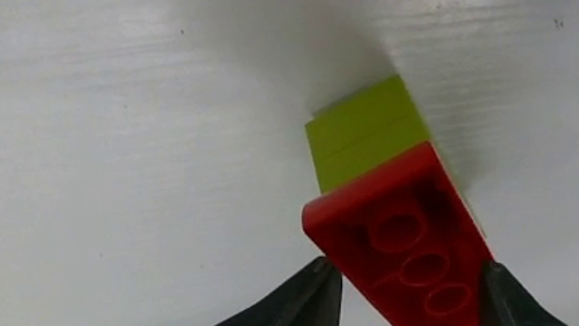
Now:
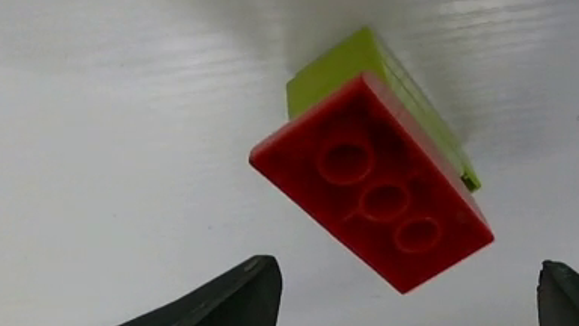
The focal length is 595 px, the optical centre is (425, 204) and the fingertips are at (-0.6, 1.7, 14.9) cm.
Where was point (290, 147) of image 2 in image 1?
[347, 217]
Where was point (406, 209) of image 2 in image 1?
[443, 275]
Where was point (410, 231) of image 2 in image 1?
[441, 296]
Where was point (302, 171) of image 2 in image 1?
[351, 238]
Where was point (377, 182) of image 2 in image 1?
[423, 251]
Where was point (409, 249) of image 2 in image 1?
[435, 312]
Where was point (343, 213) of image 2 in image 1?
[378, 277]
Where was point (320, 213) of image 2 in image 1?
[357, 277]
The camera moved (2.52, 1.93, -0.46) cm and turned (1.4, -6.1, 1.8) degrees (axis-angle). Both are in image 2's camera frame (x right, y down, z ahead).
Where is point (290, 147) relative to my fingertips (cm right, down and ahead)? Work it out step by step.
In image 1: (347, 217)
Lens distortion: small
Without the rotation = (347, 217) rotated by (-1.4, 6.1, -1.8) degrees = (411, 233)
Parallax in x = 411 - 290 = 121 px
Pixels from centre = 411 - 425 = -14 px
Depth = (focal length * move right - pixels from centre * move ahead) / parallax = (595 * 2.52 - (-14) * (-0.46)) / 121 = (1499.4 - 6.44) / 121 = 1492.96 / 121 = 12.3 cm
Right of the camera = (x - centre x) * depth / focal length = (290 - 425) * 12.3 / 595 = -2.8 cm
Down from the camera = (y - centre y) * depth / focal length = (147 - 204) * 12.3 / 595 = -1.2 cm
Offset = (right, down, depth) - fingertips = (-2.8, -1.2, 12.3) - (-0.6, 1.7, 14.9) = (-2.2, -2.9, -2.6) cm
Is that point where the fingertips would close? no
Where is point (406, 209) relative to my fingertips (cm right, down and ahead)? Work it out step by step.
In image 1: (443, 275)
Lens distortion: small
Without the rotation = (443, 275) rotated by (-1.4, 6.1, -1.8) degrees = (509, 289)
Parallax in x = 509 - 406 = 103 px
Pixels from centre = 509 - 425 = 84 px
Depth = (focal length * move right - pixels from centre * move ahead) / parallax = (595 * 2.52 - 84 * (-0.46)) / 103 = (1499.4 - (-38.64)) / 103 = 1538.04 / 103 = 14.9 cm
Right of the camera = (x - centre x) * depth / focal length = (406 - 425) * 14.9 / 595 = -0.5 cm
Down from the camera = (y - centre y) * depth / focal length = (209 - 204) * 14.9 / 595 = 0.1 cm
Offset = (right, down, depth) - fingertips = (-0.5, 0.1, 14.9) - (-0.6, 1.7, 14.9) = (0.1, -1.6, 0.0) cm
Is that point where the fingertips would close? maybe
